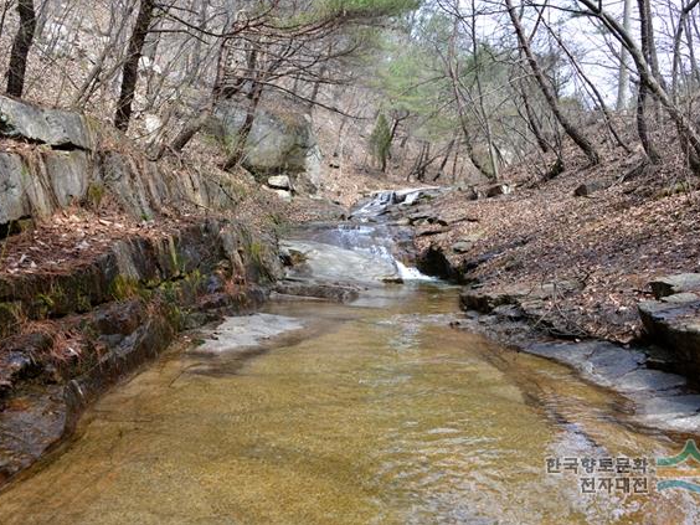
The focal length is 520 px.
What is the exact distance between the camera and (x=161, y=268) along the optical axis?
6.31 meters

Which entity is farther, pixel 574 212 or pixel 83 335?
pixel 574 212

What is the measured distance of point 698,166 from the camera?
9313 mm

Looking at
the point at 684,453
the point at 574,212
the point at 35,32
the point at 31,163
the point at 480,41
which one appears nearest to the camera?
the point at 684,453

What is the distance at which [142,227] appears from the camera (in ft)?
21.2

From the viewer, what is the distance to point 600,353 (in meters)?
5.25

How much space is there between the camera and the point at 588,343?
5.54 m

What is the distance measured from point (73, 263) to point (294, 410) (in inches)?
95.1

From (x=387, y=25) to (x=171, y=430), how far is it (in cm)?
811

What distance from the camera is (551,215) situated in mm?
12115

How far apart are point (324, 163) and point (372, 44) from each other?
1899 cm

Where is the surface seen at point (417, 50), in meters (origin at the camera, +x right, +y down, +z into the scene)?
(3.41, -10.69, 26.25)

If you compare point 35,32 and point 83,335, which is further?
point 35,32

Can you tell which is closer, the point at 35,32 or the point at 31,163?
the point at 31,163

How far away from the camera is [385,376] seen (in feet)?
15.8

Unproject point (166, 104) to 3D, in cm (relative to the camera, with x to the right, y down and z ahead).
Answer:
(-323, -278, 928)

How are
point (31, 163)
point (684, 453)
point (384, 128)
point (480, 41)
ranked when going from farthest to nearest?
1. point (384, 128)
2. point (480, 41)
3. point (31, 163)
4. point (684, 453)

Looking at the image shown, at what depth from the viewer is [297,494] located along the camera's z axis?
2.74 metres

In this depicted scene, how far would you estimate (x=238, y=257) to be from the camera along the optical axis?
8.96 meters

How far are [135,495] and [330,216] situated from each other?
1747 centimetres

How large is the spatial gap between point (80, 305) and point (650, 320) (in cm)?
517

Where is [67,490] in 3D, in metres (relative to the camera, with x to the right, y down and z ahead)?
(-1.47, 1.19, 2.74)

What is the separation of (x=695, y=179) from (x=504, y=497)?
28.6 feet
